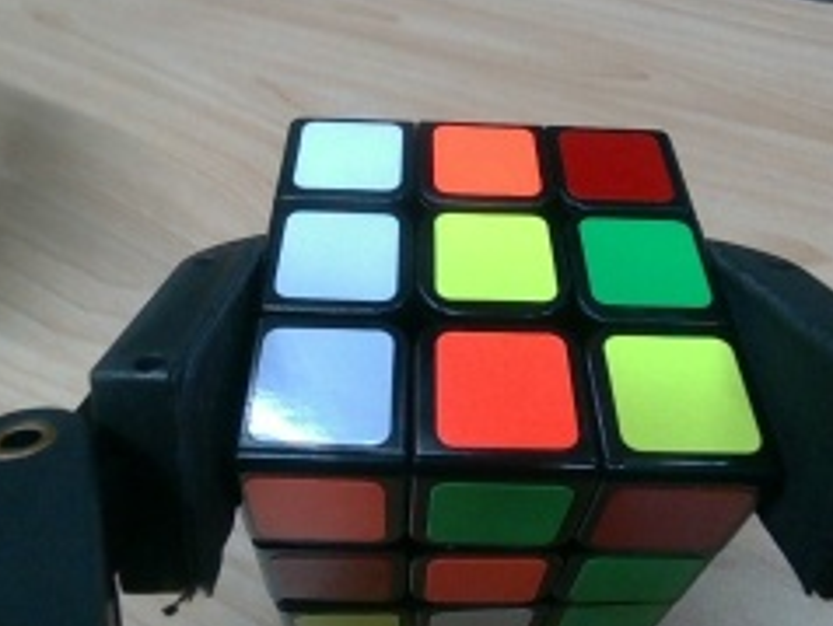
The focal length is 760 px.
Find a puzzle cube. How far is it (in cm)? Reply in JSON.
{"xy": [505, 456], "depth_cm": 7.4}
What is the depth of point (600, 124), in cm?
24.7
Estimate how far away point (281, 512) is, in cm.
7.8
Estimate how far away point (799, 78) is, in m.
0.259
